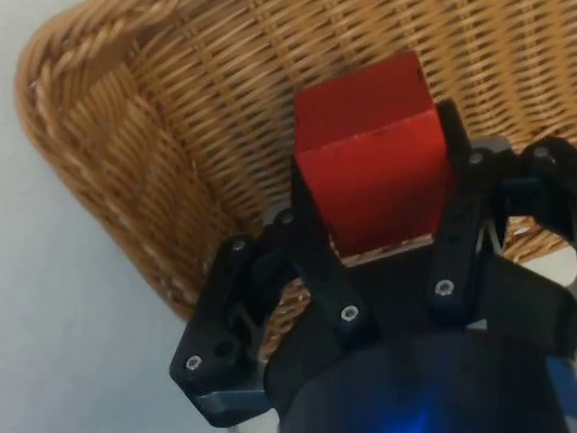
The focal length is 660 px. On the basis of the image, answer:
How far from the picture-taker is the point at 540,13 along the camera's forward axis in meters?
0.291

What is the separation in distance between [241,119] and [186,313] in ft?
0.298

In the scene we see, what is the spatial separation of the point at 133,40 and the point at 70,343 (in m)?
0.197

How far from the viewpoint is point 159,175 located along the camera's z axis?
0.941 ft

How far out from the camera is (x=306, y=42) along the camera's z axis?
28.3 centimetres

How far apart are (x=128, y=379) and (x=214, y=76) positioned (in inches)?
8.45

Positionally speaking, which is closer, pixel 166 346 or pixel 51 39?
pixel 51 39

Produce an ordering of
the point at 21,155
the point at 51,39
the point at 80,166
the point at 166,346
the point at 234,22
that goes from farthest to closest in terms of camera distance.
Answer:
the point at 166,346 → the point at 21,155 → the point at 234,22 → the point at 80,166 → the point at 51,39

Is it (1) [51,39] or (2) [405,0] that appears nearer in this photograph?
(1) [51,39]

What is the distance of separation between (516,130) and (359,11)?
10.1 centimetres

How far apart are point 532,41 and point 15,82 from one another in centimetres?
21.4

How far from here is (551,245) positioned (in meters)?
0.306

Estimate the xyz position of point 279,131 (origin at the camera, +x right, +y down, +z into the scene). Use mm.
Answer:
(-4, -39, 304)

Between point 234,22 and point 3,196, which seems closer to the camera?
point 234,22

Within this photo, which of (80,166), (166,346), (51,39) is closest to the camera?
(51,39)

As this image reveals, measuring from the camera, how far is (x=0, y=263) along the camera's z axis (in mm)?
346

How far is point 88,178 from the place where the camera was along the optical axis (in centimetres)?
24.7

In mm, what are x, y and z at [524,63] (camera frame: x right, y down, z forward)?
(106, -69, 303)

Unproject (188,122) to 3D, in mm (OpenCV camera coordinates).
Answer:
(-44, -42, 296)

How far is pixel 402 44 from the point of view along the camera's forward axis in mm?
290

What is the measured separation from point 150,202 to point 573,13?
0.199 metres

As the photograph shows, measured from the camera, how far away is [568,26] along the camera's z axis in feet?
0.970

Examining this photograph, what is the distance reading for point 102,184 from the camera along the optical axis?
0.828 ft
